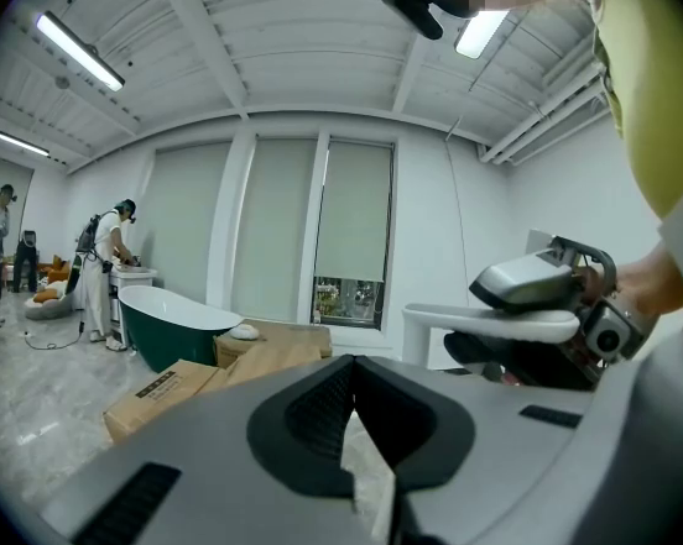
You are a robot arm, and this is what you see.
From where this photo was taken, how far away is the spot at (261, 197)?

Around 1.859 m

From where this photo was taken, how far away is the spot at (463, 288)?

Around 1.758 m

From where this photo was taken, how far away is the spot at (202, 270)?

Around 1.829 m

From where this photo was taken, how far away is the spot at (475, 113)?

Around 1.352 m

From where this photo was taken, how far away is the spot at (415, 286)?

Around 1.752 m

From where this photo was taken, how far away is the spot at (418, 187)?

Around 1.732 m

